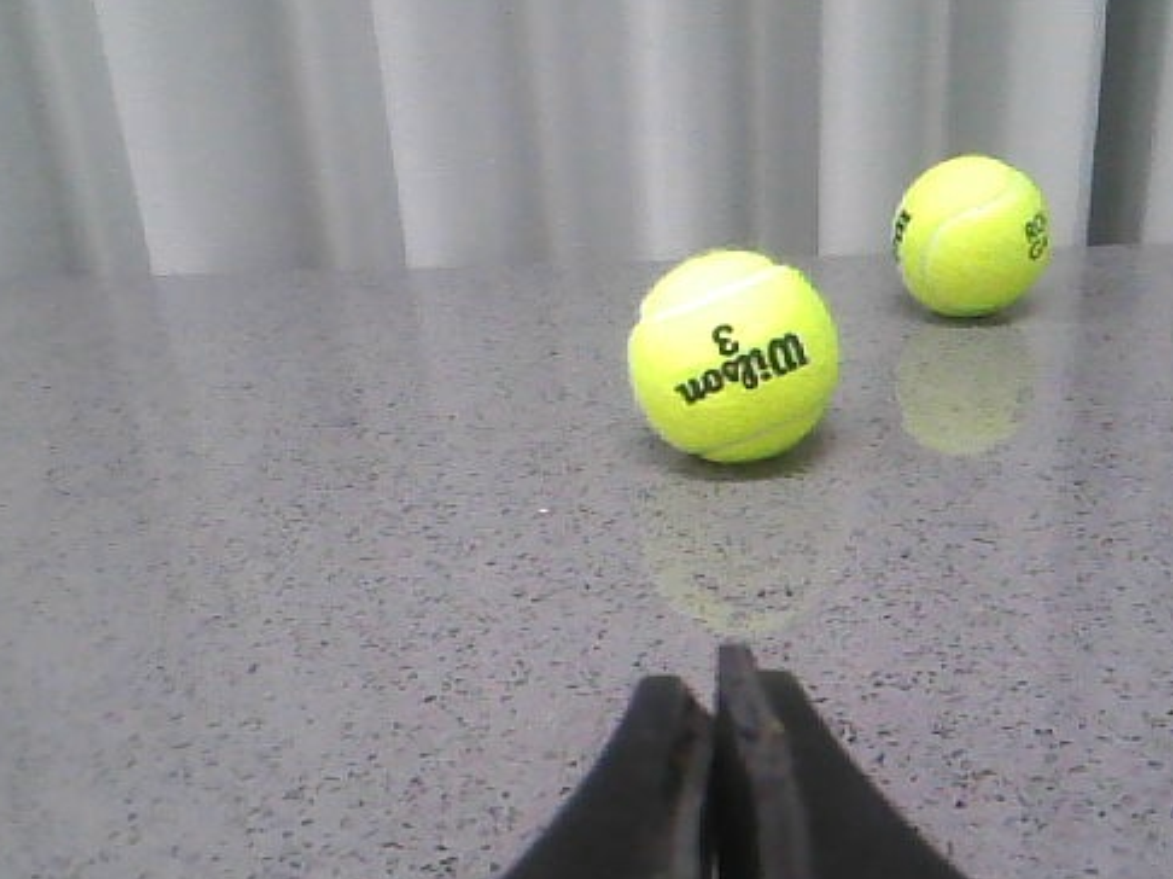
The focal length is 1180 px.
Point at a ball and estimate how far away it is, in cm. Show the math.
Pixel: (732, 348)
Endpoints: (628, 357), (838, 357)
Size in the image = 838 - 628 = 210 px
True size ≈ 6.6 cm
Distance from the camera = focal length * true size / size in the image = 1180 * 6.6 / 210 = 37.1 cm
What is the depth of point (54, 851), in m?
0.232
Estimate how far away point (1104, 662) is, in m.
0.274
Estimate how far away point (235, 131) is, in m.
0.648
